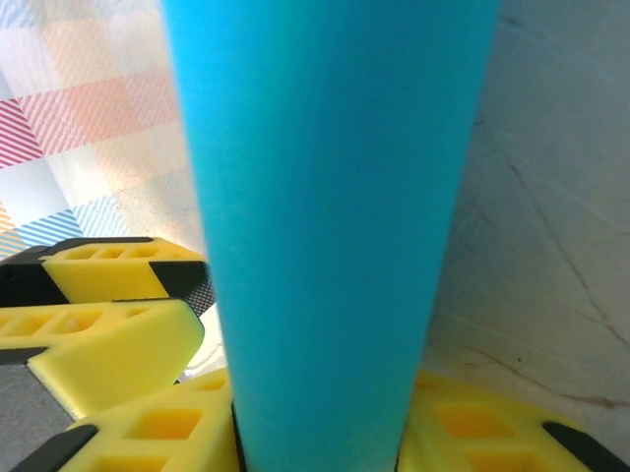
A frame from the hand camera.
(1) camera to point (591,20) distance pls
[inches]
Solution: 1.7 inches.
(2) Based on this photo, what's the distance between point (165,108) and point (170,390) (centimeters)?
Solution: 11.0 centimeters.
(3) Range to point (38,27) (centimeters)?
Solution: 24.5 centimeters.
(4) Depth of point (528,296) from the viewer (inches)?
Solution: 2.5 inches.
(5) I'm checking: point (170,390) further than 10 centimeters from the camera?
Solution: Nope.
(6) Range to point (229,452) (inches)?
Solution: 2.6 inches.
